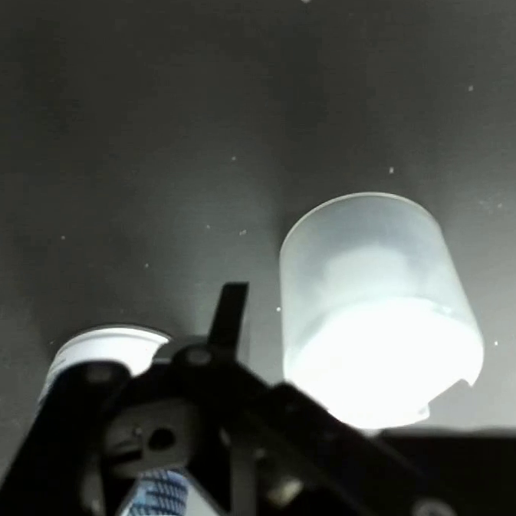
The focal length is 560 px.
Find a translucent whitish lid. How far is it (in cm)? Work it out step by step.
Location: (373, 248)
Endpoints: (323, 203), (409, 423)
Apparent size = √((409 - 323)² + (423 - 203)²) = 236 px
True size ≈ 7.5 cm
Distance = focal length · true size / apparent size = 560 · 7.5 / 236 = 17.8 cm
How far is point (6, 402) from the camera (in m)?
0.250
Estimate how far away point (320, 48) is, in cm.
15.6
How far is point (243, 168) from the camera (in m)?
0.179
